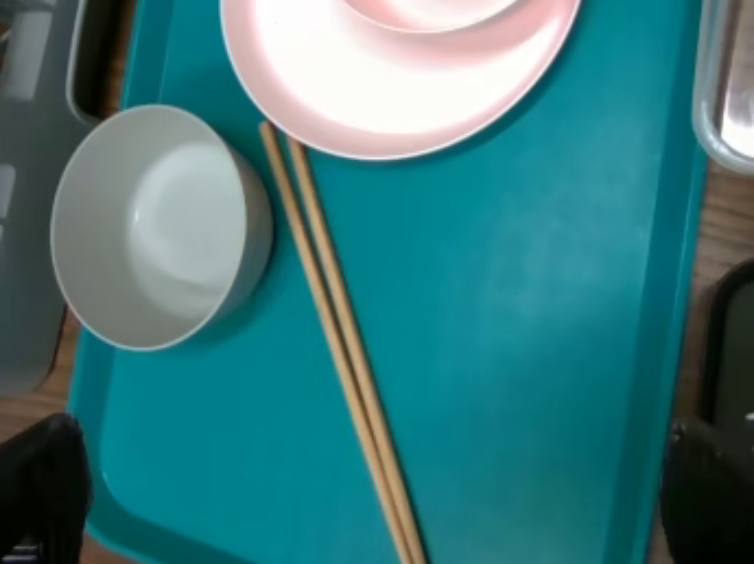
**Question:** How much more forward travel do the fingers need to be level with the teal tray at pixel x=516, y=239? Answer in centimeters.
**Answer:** 21.8

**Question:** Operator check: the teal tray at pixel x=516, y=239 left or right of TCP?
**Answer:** right

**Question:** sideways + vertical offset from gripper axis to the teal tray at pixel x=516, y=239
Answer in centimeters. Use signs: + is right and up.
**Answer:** 6.5, -8.3

